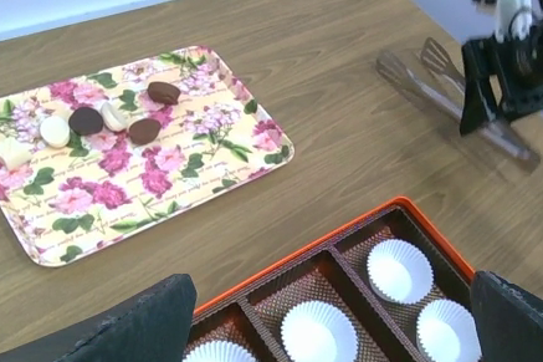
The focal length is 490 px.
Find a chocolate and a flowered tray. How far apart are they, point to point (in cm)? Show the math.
Chocolate: pixel (162, 92), depth ≈ 55.8 cm
Flowered tray: pixel (85, 195), depth ≈ 48.1 cm
Difference in the image plane ≈ 13.4 cm
Depth difference = 55.8 - 48.1 = 7.7 cm
Total distance = √(difference in the image plane² + depth difference²) = √(13.4² + 7.7²) = 15.5 cm
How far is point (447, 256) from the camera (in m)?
0.503
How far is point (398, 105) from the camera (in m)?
0.685
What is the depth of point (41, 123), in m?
0.510
